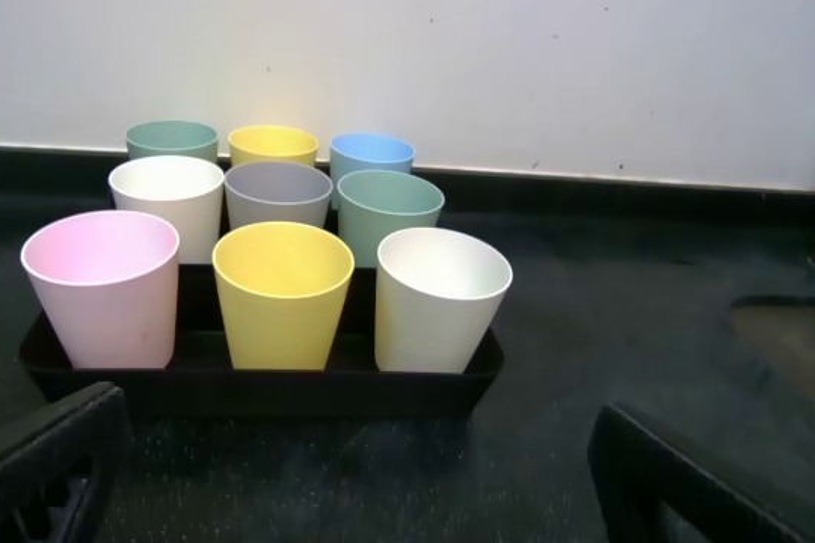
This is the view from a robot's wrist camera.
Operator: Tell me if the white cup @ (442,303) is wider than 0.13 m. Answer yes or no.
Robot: No.
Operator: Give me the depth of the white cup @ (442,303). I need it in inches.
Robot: That's 10.4 in.
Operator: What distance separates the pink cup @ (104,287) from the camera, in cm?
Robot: 24.0 cm, roughly.
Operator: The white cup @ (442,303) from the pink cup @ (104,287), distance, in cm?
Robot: I get 17.4 cm.
